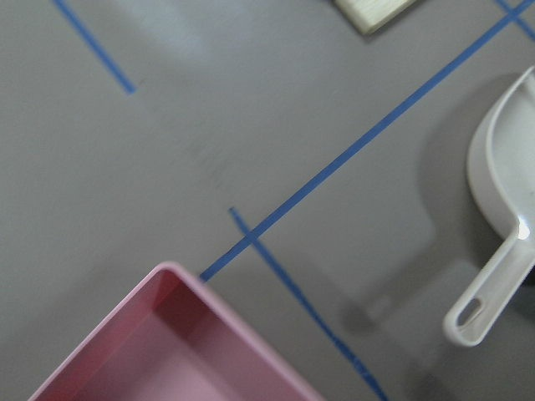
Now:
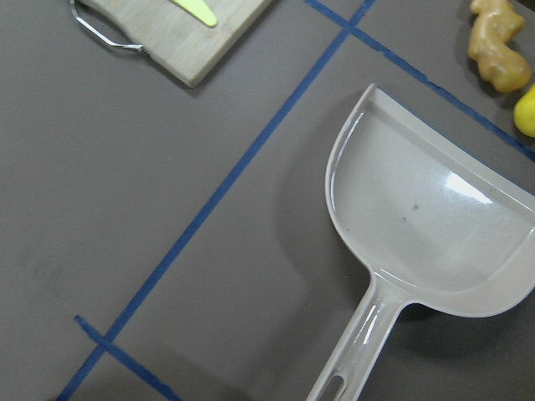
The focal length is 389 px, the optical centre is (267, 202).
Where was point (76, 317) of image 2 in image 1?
[230, 209]
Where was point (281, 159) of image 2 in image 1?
[433, 116]
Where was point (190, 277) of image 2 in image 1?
[334, 199]
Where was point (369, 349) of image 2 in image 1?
[503, 286]
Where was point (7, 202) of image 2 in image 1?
[188, 97]
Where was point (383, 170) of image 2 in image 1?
[521, 147]
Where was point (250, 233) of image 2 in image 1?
[394, 173]
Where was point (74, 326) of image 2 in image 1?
[227, 216]
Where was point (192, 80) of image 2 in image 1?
[372, 27]
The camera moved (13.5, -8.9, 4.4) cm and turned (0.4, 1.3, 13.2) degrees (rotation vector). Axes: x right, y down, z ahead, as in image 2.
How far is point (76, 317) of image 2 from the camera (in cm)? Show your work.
Same point in image 1: (230, 209)
Lens distortion: small
Corrected for the turn = (230, 209) rotated by (-0.4, -1.3, -13.2) degrees = (224, 221)
Parallax in x = 224 − 76 = 148 px
Pixels from centre = 224 − 267 = -43 px
Depth = (focal length × move right − pixels from centre × move ahead) / parallax = (389 × 13.5 − (-43) × 4.4) / 148 = (5251.5 − (-189.2)) / 148 = 5440.7 / 148 = 36.8 cm
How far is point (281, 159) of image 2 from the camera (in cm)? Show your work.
Same point in image 1: (433, 116)
Lens distortion: small
Corrected for the turn = (433, 116) rotated by (-0.4, -1.3, -13.2) degrees = (399, 85)
Parallax in x = 399 − 281 = 118 px
Pixels from centre = 399 − 267 = 132 px
Depth = (focal length × move right − pixels from centre × move ahead) / parallax = (389 × 13.5 − 132 × 4.4) / 118 = (5251.5 − 580.8) / 118 = 4670.7 / 118 = 39.6 cm
